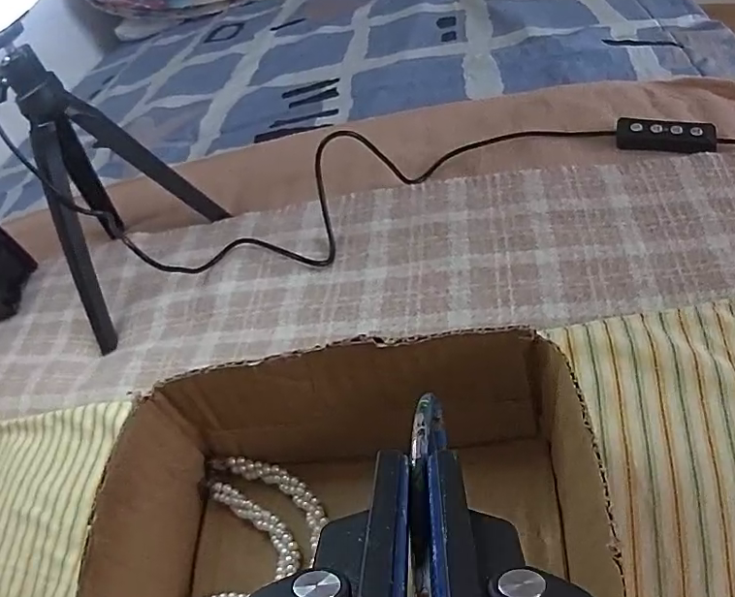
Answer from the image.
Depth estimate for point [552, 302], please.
That's 0.288 m.
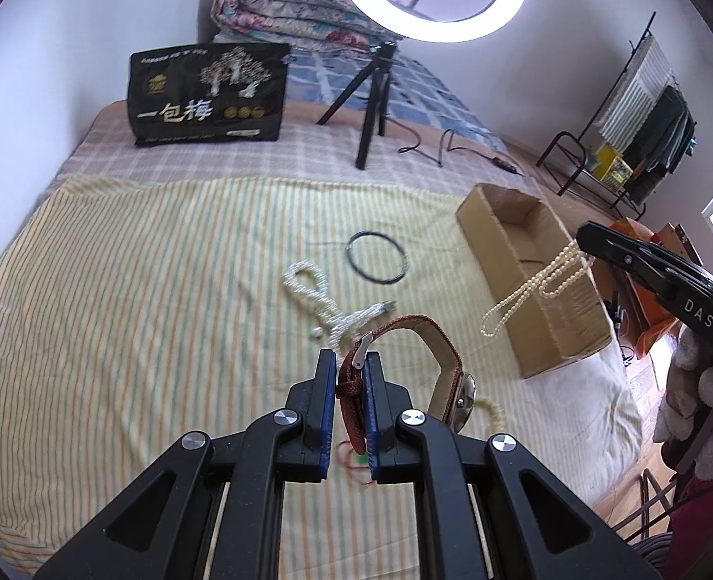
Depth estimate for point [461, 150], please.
That's 0.564 m.
